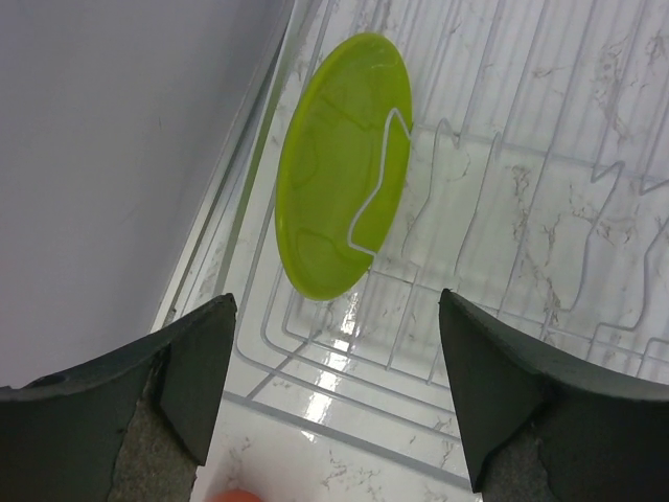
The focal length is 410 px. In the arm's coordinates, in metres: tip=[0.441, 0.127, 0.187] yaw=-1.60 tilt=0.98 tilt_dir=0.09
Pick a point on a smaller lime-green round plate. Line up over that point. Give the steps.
Smaller lime-green round plate: at (330, 156)
Spot straight below the gripper: (378, 296)
Gap right in the picture: about -0.014 m
Gap up in the picture: about 0.075 m
Picture right, in the arm's axes = (cos(yaw), sin(yaw)) = (cos(-1.60), sin(-1.60)) = (-0.029, -1.000)
Picture up, in the arm's axes = (-sin(yaw), cos(yaw)) = (1.000, -0.029)
Move = gap right * picture right + gap up * picture up = -0.014 * (-0.029, -1.000) + 0.075 * (1.000, -0.029) = (0.075, 0.012) m
New position = tip + move = (0.441, 0.127) + (0.075, 0.012) = (0.516, 0.139) m
Distance to move = sqrt(0.075^2 + 0.012^2) = 0.076 m
Lined up already (within 0.02 m)? 0.076 >= 0.02, so no
